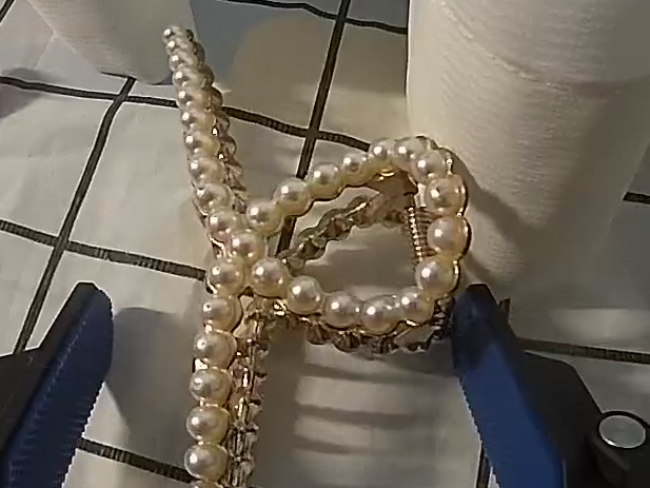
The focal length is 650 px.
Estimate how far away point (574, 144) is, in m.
0.09
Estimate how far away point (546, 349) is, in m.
0.11
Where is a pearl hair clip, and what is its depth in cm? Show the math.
Pixel: (259, 285)
Opposite edges: (200, 320), (443, 316)
Apparent size = sqrt((443 - 200)**2 + (320 - 316)**2) = 243 px
True size ~ 3.8 cm
Distance from the camera = focal length * true size / apparent size = 650 * 3.8 / 243 = 10.2 cm
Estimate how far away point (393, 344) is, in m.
0.11
